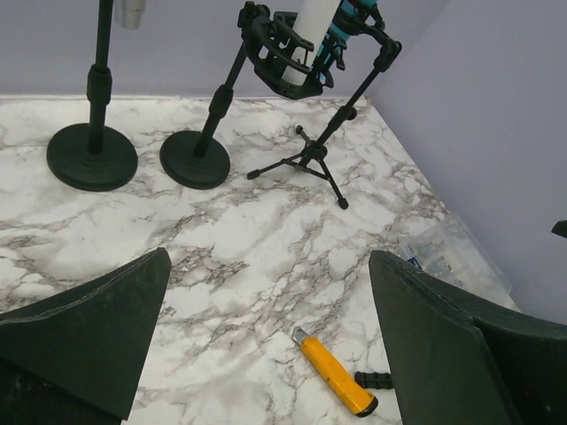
How long is a straight line from the fingertips to the clip stand at 91,157? No need to be exact.
=> 41 cm
i need the depth for the microphone at 133,17
No need to be exact.
=> 35 cm
Is 90 cm more than the distance from the fingertips to the orange utility knife at 357,398? Return a boolean.
=> True
How long is a straight line from the fingertips to the stand pole at 193,158? No need to be exact.
=> 42 cm
Tell me the sideways offset of the microphone at 133,17 relative to the end effector. No need to be exact.
=> 15 cm to the left
